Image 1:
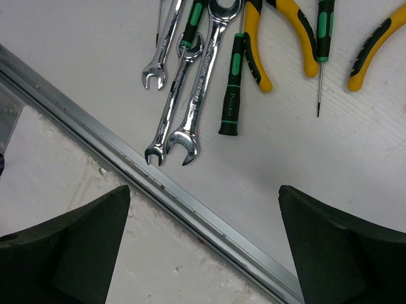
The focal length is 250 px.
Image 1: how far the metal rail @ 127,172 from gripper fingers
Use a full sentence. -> From the end effector fingertips to the metal rail @ 127,172 it is 0.183 m.
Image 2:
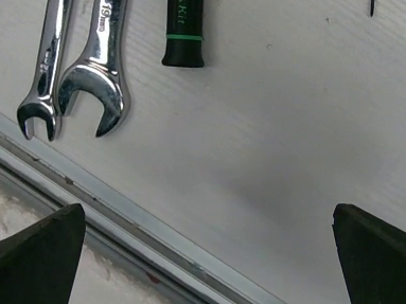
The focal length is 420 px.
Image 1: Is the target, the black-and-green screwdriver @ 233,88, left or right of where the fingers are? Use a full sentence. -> The lateral correction needed for the black-and-green screwdriver @ 233,88 is to the right.
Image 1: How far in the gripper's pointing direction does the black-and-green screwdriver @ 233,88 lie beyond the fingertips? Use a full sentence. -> The axial distance from the jaws to the black-and-green screwdriver @ 233,88 is 0.124 m.
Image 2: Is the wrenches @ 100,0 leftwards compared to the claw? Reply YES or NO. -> YES
